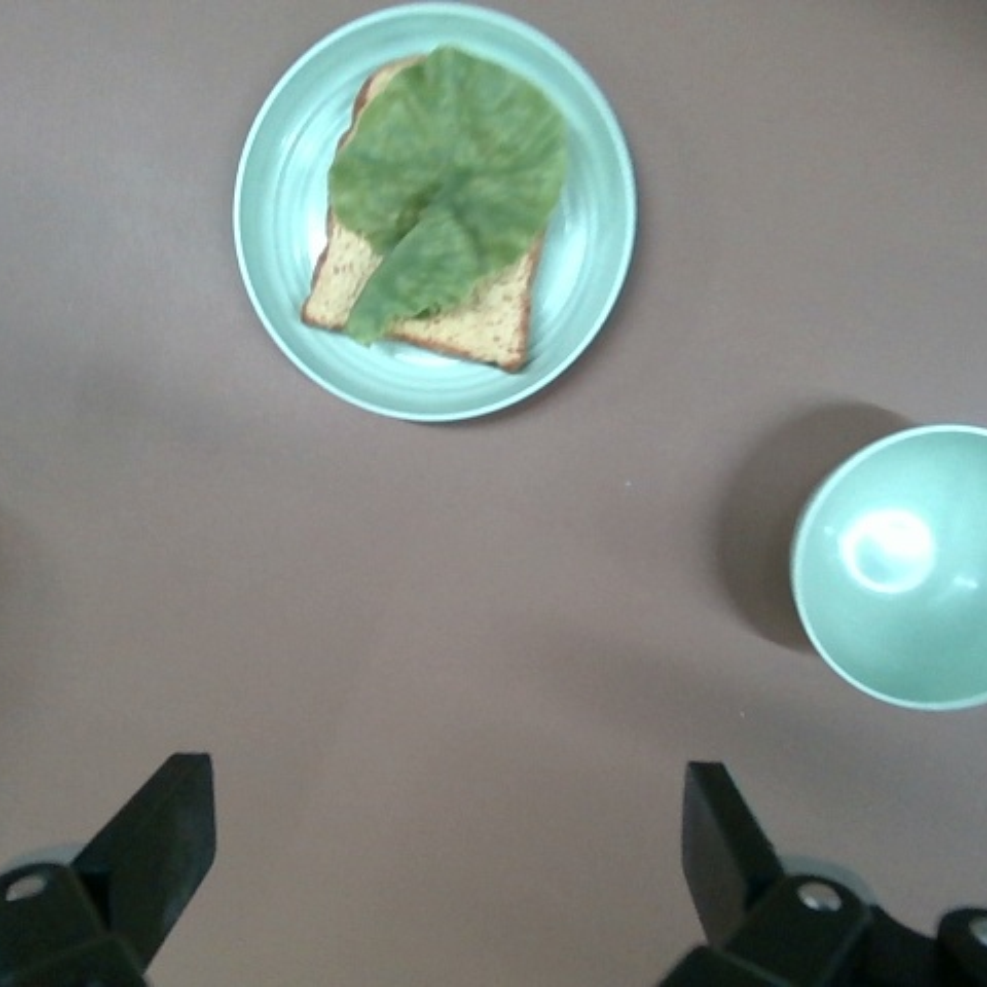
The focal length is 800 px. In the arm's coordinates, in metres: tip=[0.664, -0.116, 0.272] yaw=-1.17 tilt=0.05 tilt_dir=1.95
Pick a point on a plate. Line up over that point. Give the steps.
Plate: at (280, 200)
Where the gripper would land: (506, 572)
Gap right in the picture: about -0.110 m
Gap up in the picture: about 0.197 m
Picture right, in the arm's axes = (cos(yaw), sin(yaw)) = (cos(-1.17), sin(-1.17)) = (0.390, -0.921)
Picture up, in the arm's axes = (-sin(yaw), cos(yaw)) = (0.921, 0.390)
Move = gap right * picture right + gap up * picture up = -0.110 * (0.390, -0.921) + 0.197 * (0.921, 0.390) = (0.139, 0.178) m
New position = tip + move = (0.664, -0.116) + (0.139, 0.178) = (0.803, 0.062) m
Length of the move = sqrt(0.139^2 + 0.178^2) = 0.226 m
Lined up already (within 0.02 m)? 0.226 >= 0.02, so no
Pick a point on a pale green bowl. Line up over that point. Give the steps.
Pale green bowl: at (942, 550)
Where the gripper would land: (506, 572)
Gap right in the picture: about 0.225 m
Gap up in the picture: about 0.011 m
Picture right, in the arm's axes = (cos(yaw), sin(yaw)) = (cos(-1.17), sin(-1.17)) = (0.390, -0.921)
Picture up, in the arm's axes = (-sin(yaw), cos(yaw)) = (0.921, 0.390)
Move = gap right * picture right + gap up * picture up = 0.225 * (0.390, -0.921) + 0.011 * (0.921, 0.390) = (0.098, -0.203) m
New position = tip + move = (0.664, -0.116) + (0.098, -0.203) = (0.762, -0.319) m
Length of the move = sqrt(0.098^2 + (-0.203)^2) = 0.225 m
Lined up already (within 0.02 m)? 0.225 >= 0.02, so no
